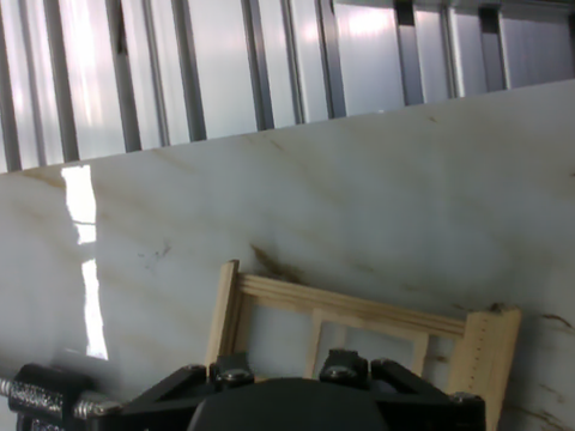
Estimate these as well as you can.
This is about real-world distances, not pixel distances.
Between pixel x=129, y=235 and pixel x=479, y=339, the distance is 19.7 centimetres.
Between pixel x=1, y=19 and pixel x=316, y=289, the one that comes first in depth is pixel x=316, y=289.
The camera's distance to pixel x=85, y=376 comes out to 32.1 centimetres.
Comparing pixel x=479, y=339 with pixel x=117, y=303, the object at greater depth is pixel x=117, y=303.
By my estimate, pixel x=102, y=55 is 31.5 centimetres from the camera.
